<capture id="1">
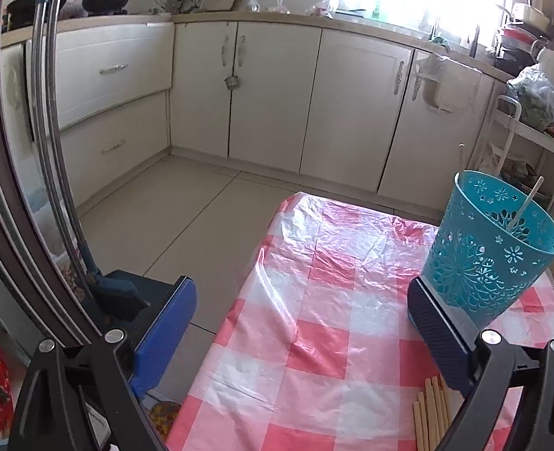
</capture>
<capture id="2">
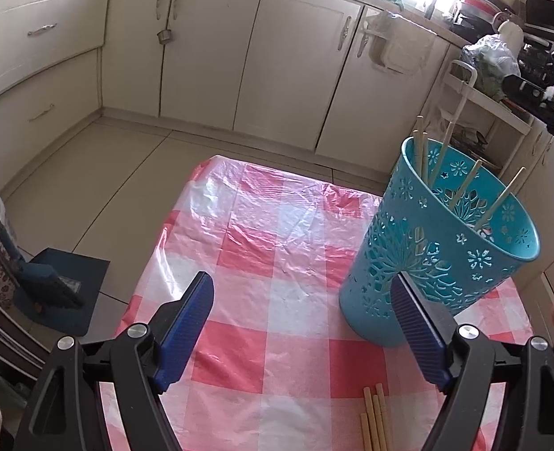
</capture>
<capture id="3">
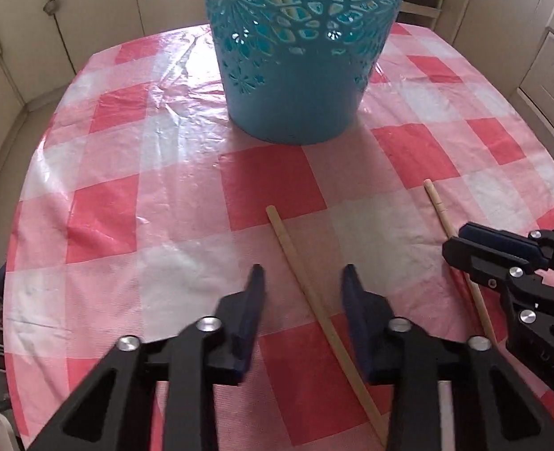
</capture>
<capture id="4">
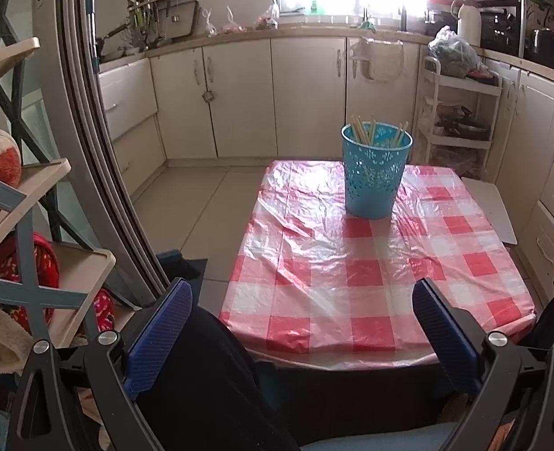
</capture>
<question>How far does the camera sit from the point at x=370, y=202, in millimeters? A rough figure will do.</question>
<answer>484 millimeters.</answer>
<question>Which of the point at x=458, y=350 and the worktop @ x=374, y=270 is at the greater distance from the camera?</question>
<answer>The worktop @ x=374, y=270.</answer>
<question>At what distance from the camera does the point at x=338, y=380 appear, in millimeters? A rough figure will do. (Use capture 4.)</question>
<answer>653 millimeters.</answer>
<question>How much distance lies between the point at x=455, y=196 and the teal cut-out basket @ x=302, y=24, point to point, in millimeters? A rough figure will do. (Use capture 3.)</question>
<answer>143 millimeters.</answer>
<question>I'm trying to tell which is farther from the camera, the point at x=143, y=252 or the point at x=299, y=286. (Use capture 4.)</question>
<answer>The point at x=143, y=252.</answer>
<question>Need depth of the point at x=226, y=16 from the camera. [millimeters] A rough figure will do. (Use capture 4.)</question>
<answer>1271 millimeters.</answer>
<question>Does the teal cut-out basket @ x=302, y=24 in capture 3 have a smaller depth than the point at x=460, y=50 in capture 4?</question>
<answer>Yes.</answer>
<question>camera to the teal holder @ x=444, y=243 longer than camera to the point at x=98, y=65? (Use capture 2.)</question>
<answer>No.</answer>
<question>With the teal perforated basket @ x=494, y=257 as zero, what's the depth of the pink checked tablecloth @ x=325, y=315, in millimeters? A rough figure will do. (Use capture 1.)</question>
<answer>111 millimeters.</answer>
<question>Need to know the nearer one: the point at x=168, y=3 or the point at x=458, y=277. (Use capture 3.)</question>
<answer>The point at x=458, y=277.</answer>
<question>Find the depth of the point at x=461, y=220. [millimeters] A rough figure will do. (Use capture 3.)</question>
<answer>147 millimeters.</answer>
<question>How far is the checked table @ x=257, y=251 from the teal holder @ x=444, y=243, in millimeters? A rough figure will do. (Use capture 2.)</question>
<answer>184 millimeters.</answer>
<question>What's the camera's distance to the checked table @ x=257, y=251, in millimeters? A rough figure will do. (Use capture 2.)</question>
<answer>278 millimeters.</answer>
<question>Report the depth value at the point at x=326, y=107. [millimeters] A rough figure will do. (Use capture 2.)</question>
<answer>997 millimeters.</answer>
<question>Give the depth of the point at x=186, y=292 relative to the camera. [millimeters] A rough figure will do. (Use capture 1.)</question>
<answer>106 millimeters.</answer>
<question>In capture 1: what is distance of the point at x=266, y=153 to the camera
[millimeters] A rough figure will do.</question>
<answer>1252 millimeters.</answer>
